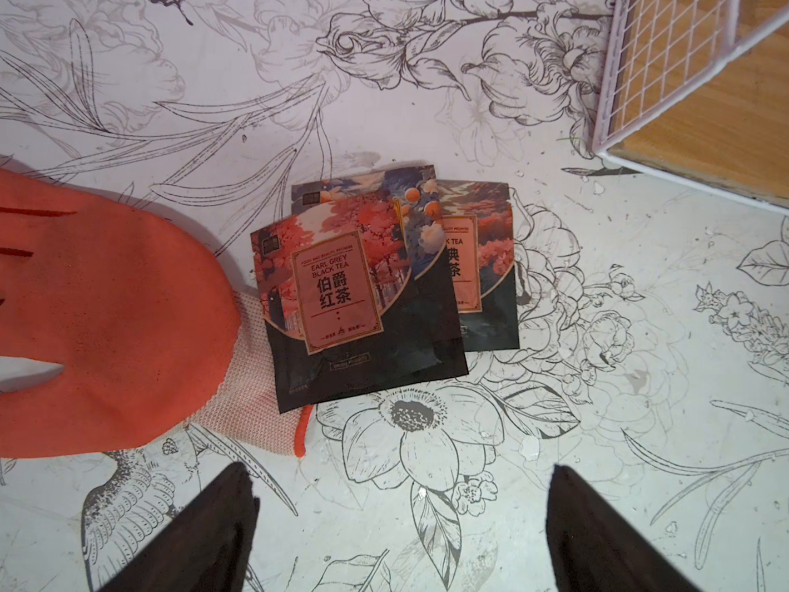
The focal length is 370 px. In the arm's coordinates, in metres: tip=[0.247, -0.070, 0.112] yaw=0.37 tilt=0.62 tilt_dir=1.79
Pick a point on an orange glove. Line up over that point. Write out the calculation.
Orange glove: at (84, 286)
Spot straight below the gripper: (382, 404)
Offset right in the picture ≈ -0.143 m
Offset up in the picture ≈ 0.058 m
Picture right, in the arm's axes = (cos(yaw), sin(yaw)) = (cos(0.37), sin(0.37)) = (0.932, 0.362)
Picture up, in the arm's axes = (-sin(yaw), cos(yaw)) = (-0.362, 0.932)
Move = offset right × picture right + offset up × picture up = -0.143 × (0.932, 0.362) + 0.058 × (-0.362, 0.932) = (-0.154, 0.002) m
New position = tip + move = (0.247, -0.070) + (-0.154, 0.002) = (0.093, -0.068) m
Distance to move = √((-0.154)² + 0.002²) = 0.154 m
Already lined up (within 0.02 m)? 0.154 ≥ 0.02, so no
